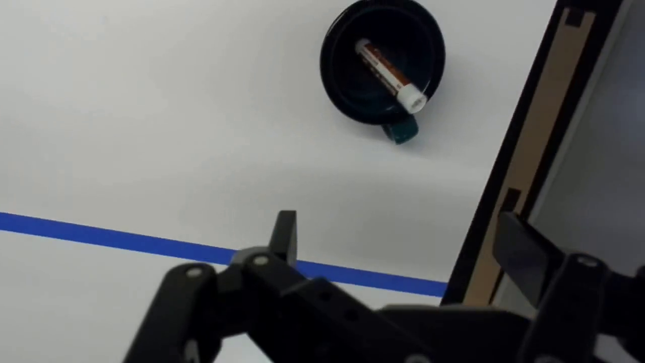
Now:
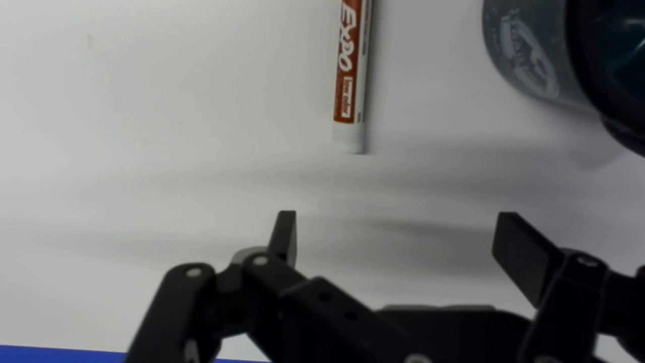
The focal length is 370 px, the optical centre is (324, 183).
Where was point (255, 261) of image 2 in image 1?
on the gripper
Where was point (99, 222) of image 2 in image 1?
[93, 132]
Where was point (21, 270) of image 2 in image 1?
[33, 159]
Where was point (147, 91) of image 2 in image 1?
[138, 55]
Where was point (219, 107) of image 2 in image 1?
[180, 71]
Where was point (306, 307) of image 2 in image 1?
on the gripper
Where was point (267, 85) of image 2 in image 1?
[210, 62]
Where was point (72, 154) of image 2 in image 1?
[84, 86]
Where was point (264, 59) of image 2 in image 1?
[209, 48]
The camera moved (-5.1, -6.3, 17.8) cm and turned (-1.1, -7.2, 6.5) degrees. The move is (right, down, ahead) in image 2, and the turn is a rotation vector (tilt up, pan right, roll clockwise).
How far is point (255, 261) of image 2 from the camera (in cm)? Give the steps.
In image 1: it moves with the camera, so can't triangulate
Depth ≈ 11.4 cm
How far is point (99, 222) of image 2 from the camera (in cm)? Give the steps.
In image 1: (93, 132)
Lens distortion: small
Corrected for the turn = (93, 132) rotated by (1.1, 7.2, -6.5) degrees = (148, 151)
Disparity in y = 151 - 222 = -71 px
Pixels from centre = 151 - 183 = -32 px
Depth = (focal length × move down - pixels from centre × move ahead) / disparity = (370 × (-6.3) - (-32) × 17.8) / (-71) = (-2331 - (-569.6)) / (-71) = -1761.4 / (-71) = 24.8 cm
